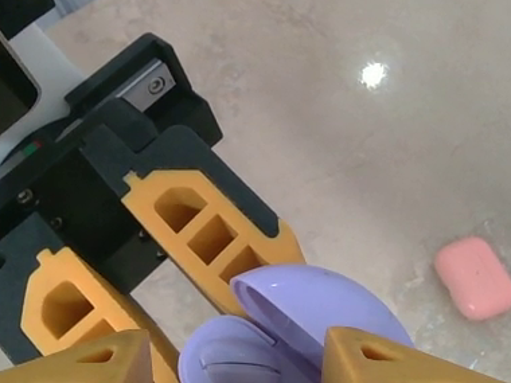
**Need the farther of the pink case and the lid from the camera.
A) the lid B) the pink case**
B

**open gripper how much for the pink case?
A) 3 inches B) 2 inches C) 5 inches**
B

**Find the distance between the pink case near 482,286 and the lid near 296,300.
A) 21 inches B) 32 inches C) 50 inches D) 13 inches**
D

